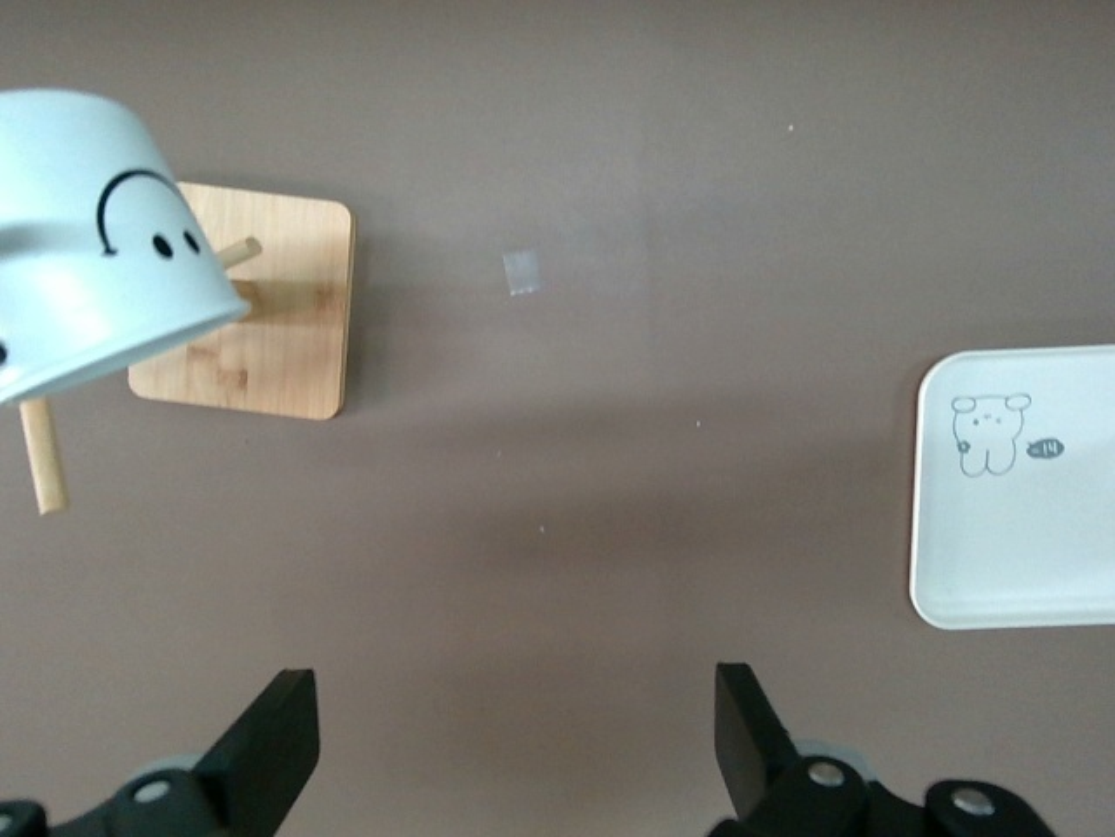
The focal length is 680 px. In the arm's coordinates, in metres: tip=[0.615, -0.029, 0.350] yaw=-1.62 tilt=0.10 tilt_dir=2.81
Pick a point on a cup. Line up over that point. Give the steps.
Cup: pixel (87, 244)
Where the gripper would land: (563, 419)
Offset right in the picture ≈ -0.152 m
Offset up in the picture ≈ 0.113 m
Picture right, in the arm's axes = (cos(yaw), sin(yaw)) = (cos(-1.62), sin(-1.62)) = (-0.049, -0.999)
Picture up, in the arm's axes = (-sin(yaw), cos(yaw)) = (0.999, -0.049)
Move = offset right * picture right + offset up * picture up = -0.152 * (-0.049, -0.999) + 0.113 * (0.999, -0.049) = (0.120, 0.146) m
New position = tip + move = (0.615, -0.029) + (0.120, 0.146) = (0.735, 0.117) m
Distance to move = sqrt(0.120^2 + 0.146^2) = 0.189 m
Lined up before the move (within 0.02 m)? 0.189 >= 0.02, so no
